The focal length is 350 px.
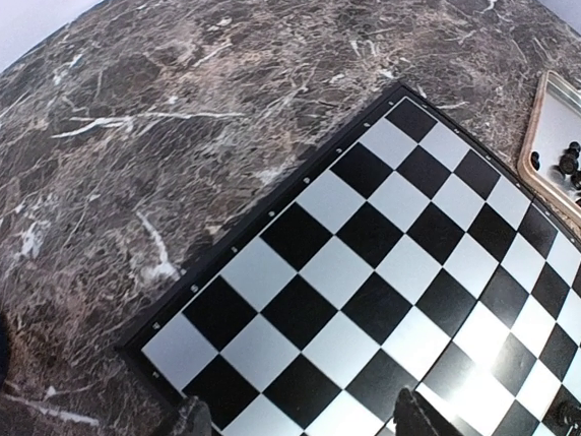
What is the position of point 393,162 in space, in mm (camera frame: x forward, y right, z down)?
(227, 69, -38)

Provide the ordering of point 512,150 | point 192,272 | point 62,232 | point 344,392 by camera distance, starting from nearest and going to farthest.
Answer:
point 344,392
point 192,272
point 62,232
point 512,150

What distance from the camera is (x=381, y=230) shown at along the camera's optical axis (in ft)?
0.68

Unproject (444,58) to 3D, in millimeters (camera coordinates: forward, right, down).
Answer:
(296, 151, -158)

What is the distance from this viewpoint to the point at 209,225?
224 mm

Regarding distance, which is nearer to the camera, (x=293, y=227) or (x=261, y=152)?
(x=293, y=227)

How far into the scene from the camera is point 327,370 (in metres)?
0.18

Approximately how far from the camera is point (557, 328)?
18.4cm

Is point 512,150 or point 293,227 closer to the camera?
point 293,227

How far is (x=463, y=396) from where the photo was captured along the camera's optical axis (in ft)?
0.56

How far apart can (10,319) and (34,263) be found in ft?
0.15

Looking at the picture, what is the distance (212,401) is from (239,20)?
32.4cm

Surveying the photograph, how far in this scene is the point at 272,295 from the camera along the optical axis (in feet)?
0.63

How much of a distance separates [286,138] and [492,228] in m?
0.16

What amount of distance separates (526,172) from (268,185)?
0.683ft

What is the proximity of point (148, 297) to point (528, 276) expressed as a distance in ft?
0.83

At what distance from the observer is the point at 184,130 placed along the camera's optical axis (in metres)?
0.25

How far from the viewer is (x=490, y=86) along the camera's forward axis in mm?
286

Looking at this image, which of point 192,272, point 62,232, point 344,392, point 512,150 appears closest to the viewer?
point 344,392

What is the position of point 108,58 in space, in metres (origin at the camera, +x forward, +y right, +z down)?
(0.285, -0.178, -0.157)

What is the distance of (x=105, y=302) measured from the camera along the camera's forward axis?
202 mm

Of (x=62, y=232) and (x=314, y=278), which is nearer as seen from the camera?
(x=314, y=278)

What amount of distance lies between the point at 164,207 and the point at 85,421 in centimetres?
15.5
